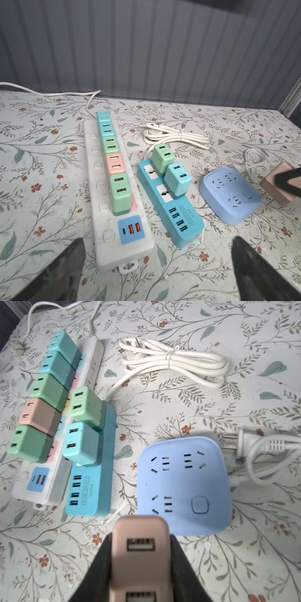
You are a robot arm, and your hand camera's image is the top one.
- How far past the fingertips, in the pointing direction, is the plug at x=267, y=182 (centimetres)? Digits only.
= 13.2
- Tell me the sideways distance I'd have to cover to line up with the block at x=282, y=185. (Unit: centimetres) Digits only. Use signs: + is right.
= 16.7
- do i go right to grab the teal strip at x=188, y=221? Answer yes or no.
= Yes
- In this wrist-cam shot, is the plug at x=267, y=182 on the left or the right side of the fingers?
= right
